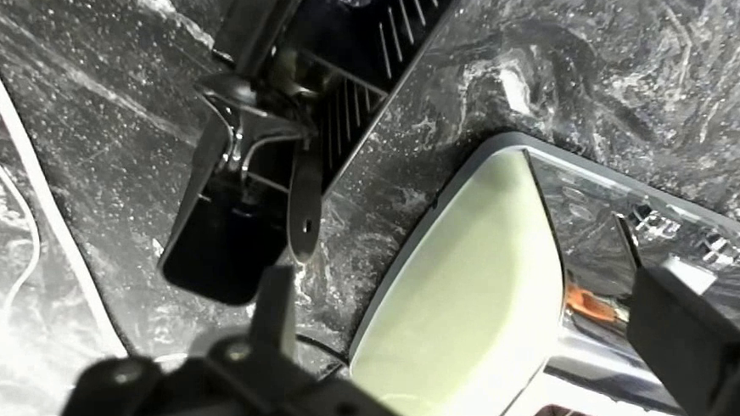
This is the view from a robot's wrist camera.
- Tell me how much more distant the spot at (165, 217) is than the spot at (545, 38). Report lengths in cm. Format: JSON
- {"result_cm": 7.2}
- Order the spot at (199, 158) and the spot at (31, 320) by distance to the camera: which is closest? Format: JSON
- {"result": "spot at (199, 158)"}
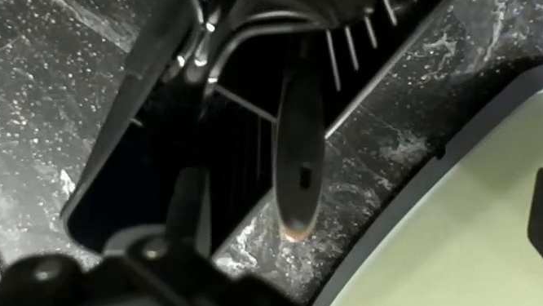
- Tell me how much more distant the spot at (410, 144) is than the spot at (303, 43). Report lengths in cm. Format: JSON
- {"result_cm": 12.8}
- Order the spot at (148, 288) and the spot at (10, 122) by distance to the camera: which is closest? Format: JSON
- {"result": "spot at (148, 288)"}
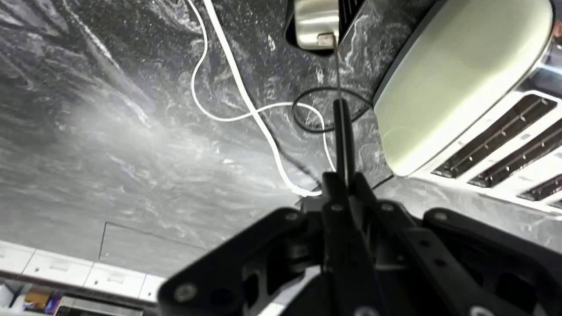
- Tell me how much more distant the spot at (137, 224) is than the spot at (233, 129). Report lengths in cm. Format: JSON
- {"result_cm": 39.6}
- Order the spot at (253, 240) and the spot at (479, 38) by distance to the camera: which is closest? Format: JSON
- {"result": "spot at (253, 240)"}
